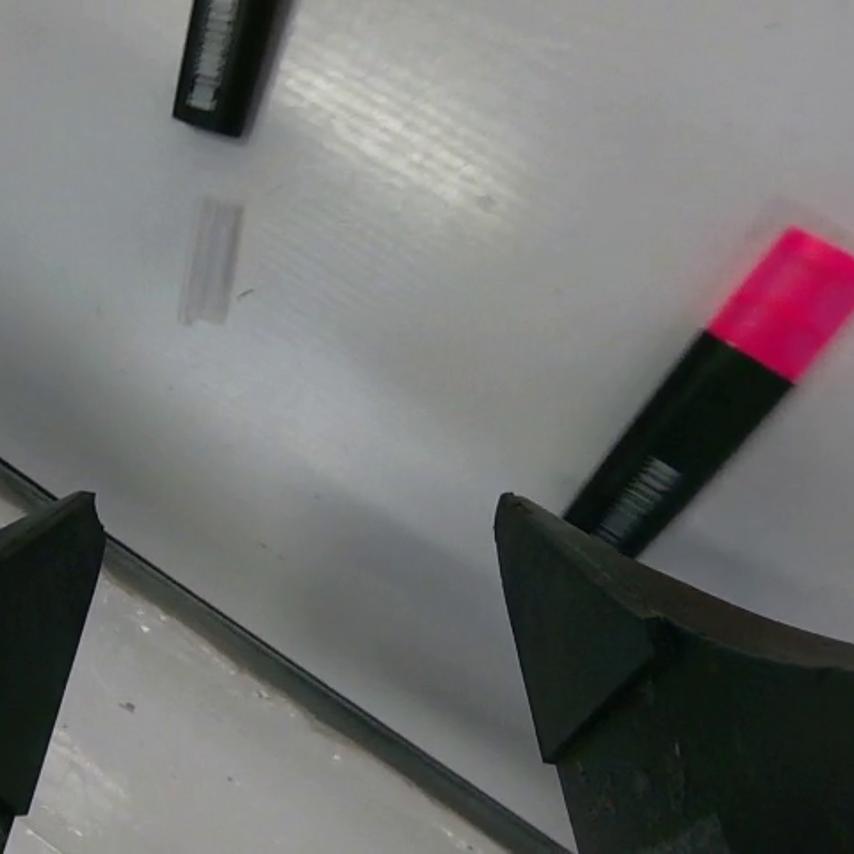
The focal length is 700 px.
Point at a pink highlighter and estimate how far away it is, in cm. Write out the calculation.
Position in the image: (767, 333)
Opposite edges: (679, 361), (756, 424)
Size in the image = √((756 − 679)² + (424 − 361)²) = 99 px
Physical size ≈ 2.5 cm
Distance from the camera = focal length × physical size ÷ size in the image = 700 × 2.5 ÷ 99 = 17.7 cm
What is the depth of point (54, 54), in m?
0.239
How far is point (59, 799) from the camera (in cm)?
30.0
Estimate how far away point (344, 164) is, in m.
0.216
